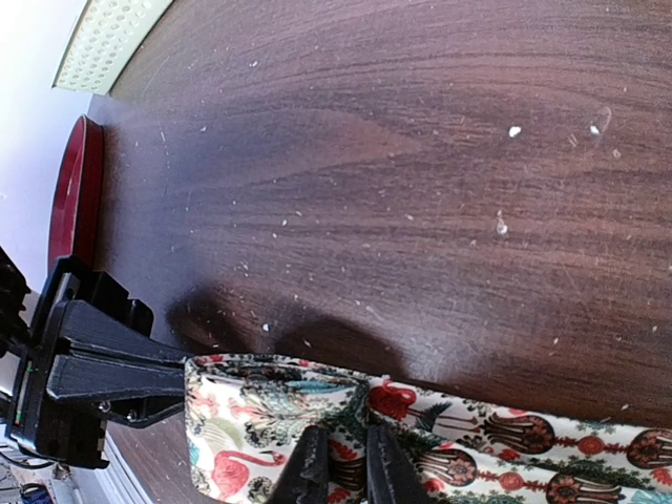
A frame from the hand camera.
In this image, the depth of pixel (394, 268) is roughly one hundred two millimetres.
Depth-wise, of pixel (98, 277) and pixel (587, 168), the nearer is pixel (587, 168).
In this image, the depth of pixel (297, 254) is roughly one hundred twenty-seven millimetres.
From the viewpoint of this photo, pixel (543, 48) is seventy-seven millimetres away.
The camera sees pixel (129, 422) at a depth of one hundred forty-one millimetres.
Measured from the camera, pixel (147, 418) is one hundred forty-three millimetres away.
Straight-line distance, pixel (98, 277) to pixel (129, 422): seventy-seven millimetres.
